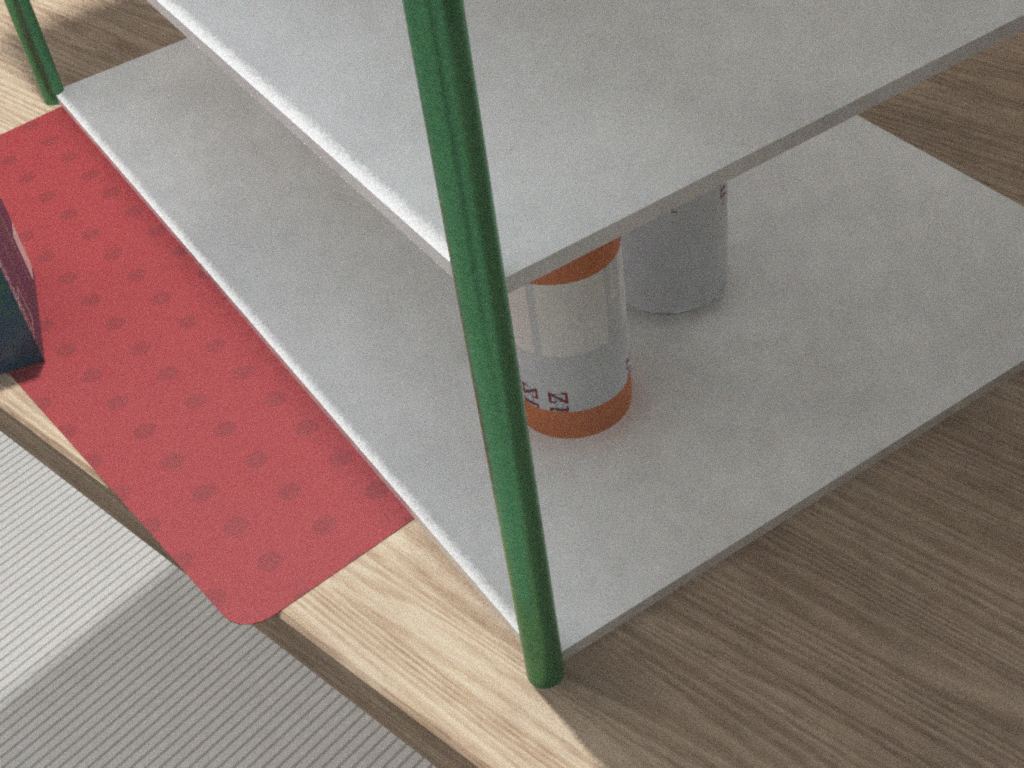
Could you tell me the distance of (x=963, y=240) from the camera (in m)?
0.60

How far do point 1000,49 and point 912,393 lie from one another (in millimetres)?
281

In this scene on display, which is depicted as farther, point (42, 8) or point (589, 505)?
point (42, 8)

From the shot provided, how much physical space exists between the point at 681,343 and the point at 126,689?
4.051 ft

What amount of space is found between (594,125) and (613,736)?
199mm

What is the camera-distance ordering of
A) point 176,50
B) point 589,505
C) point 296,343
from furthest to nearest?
point 176,50, point 296,343, point 589,505

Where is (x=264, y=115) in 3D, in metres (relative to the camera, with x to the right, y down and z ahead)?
(-0.138, -0.149, 0.753)

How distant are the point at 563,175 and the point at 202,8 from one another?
180 mm

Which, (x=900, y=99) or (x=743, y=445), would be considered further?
(x=900, y=99)

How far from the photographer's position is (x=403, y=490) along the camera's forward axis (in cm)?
53.2

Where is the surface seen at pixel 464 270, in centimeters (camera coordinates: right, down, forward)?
(-1.2, -2.9, 34.1)

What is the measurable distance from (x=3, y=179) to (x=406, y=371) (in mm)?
304

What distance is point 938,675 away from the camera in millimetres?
450

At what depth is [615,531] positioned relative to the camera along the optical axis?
505 millimetres

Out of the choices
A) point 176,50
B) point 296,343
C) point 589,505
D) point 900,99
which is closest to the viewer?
point 589,505

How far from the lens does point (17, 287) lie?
614 millimetres

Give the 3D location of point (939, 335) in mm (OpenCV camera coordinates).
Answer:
(177, -20, 561)

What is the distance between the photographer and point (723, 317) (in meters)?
0.58

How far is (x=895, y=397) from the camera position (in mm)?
538

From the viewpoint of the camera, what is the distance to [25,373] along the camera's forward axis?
2.034 ft

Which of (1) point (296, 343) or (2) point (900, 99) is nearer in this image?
(1) point (296, 343)

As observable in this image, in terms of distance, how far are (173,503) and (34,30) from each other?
1.176ft

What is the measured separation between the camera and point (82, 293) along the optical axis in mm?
660
